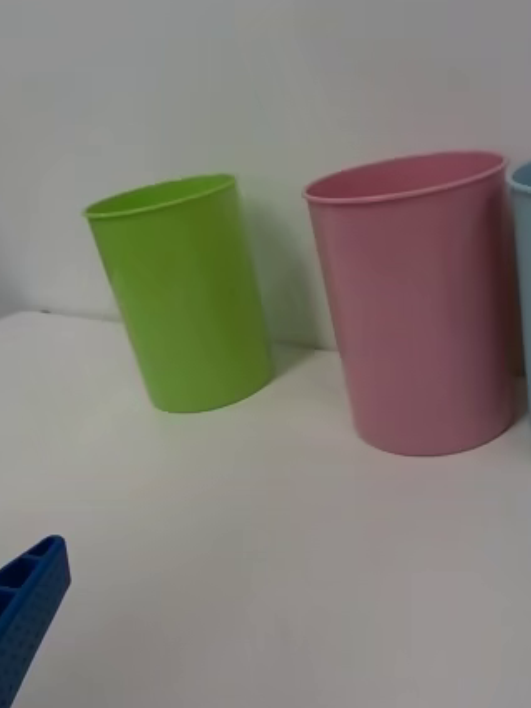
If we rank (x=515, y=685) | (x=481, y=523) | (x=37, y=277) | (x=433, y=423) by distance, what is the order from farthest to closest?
(x=37, y=277) > (x=433, y=423) > (x=481, y=523) > (x=515, y=685)

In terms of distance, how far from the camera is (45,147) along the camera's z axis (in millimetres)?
955

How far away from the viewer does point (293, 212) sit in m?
0.728

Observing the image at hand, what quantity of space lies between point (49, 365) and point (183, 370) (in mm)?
327

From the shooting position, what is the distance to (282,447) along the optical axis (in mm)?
602

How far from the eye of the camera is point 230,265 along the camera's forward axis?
0.668m

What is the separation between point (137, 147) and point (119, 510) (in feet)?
1.568

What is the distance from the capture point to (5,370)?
3.122 ft

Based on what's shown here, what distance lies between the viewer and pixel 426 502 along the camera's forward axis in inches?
19.13

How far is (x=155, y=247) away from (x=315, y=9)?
0.266 meters

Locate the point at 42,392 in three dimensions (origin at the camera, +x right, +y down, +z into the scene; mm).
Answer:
(-280, 49, 843)

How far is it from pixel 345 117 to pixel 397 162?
8.3 centimetres

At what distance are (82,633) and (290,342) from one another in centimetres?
45.9

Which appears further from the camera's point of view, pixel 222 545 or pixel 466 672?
pixel 222 545

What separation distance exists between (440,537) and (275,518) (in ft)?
0.424

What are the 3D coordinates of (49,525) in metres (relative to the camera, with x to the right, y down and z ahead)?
(-0.184, 0.147, 0.568)

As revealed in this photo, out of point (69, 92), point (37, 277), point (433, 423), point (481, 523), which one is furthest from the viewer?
point (37, 277)

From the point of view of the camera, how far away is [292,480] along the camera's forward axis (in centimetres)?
55.0

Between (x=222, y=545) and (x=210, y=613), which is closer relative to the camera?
(x=210, y=613)

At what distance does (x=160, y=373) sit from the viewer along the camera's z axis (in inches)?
27.50

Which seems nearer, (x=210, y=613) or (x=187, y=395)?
(x=210, y=613)

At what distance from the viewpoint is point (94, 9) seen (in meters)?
0.776

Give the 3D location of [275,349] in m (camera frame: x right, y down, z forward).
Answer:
(0.013, -0.006, 0.820)
